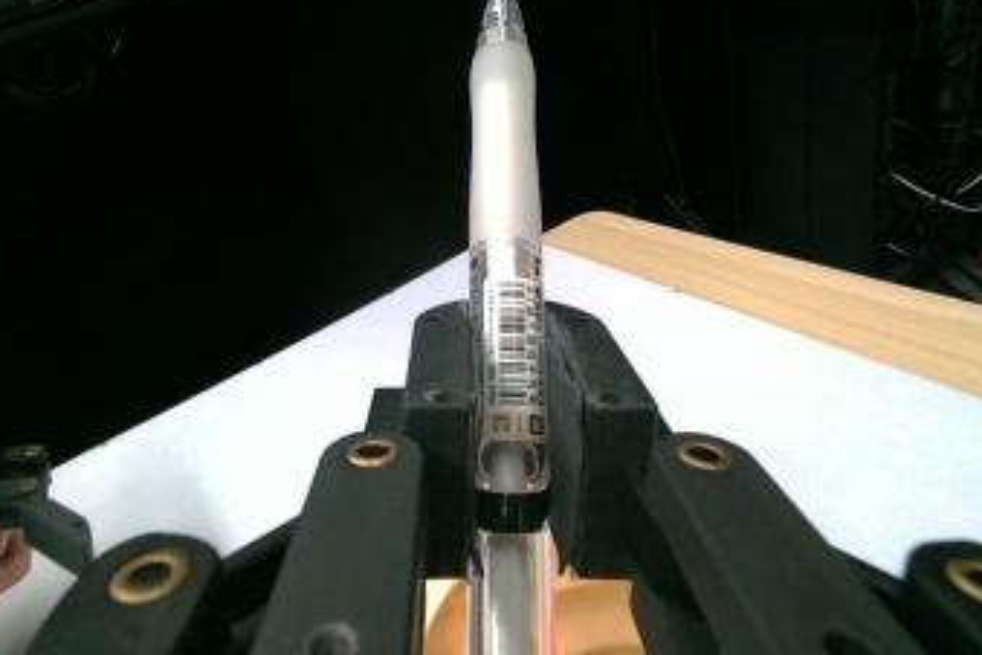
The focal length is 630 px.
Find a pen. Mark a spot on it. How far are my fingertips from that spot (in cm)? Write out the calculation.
Where the fingertips would meet: pixel (489, 344), depth ≈ 11.2 cm
Pen: pixel (511, 546), depth ≈ 8.6 cm
Forward = object depth - fingertip depth = 8.6 - 11.2 = -2.6 cm
Right of the fingertips ≈ 0.1 cm
Down from the fingertips ≈ 2.6 cm
Distance = √(forward² + right² + down²) = √((-2.6)² + 0.1² + 2.6²) = 3.7 cm
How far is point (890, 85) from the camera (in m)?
1.114
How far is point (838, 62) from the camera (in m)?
1.110
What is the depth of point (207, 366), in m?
1.031
